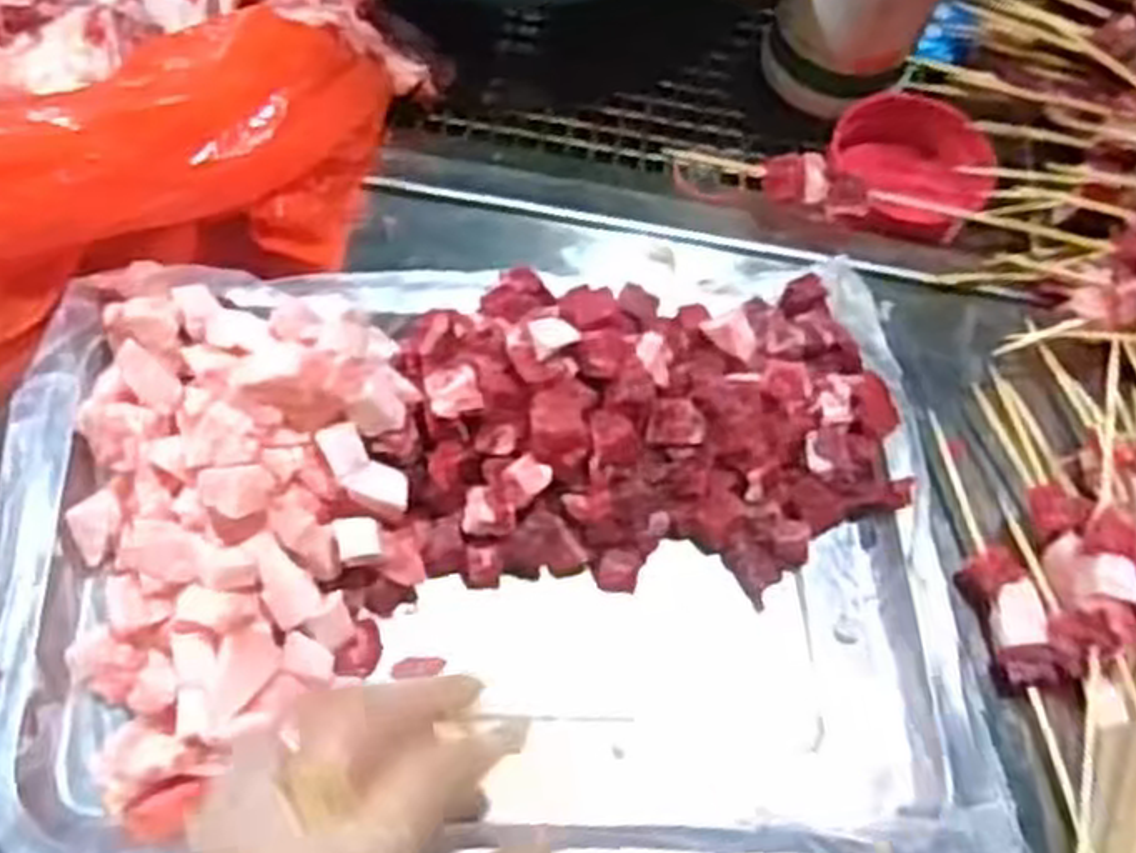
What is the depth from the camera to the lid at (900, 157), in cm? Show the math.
Opposite edges: (827, 164), (996, 164)
Actual span across the line of sight ≈ 7.2 cm
Span in the image = 996 - 827 = 169 px
Focal length ≈ 1220 px
Distance = focal length · actual span / span in the image = 1220 · 7.2 / 169 = 52.0 cm
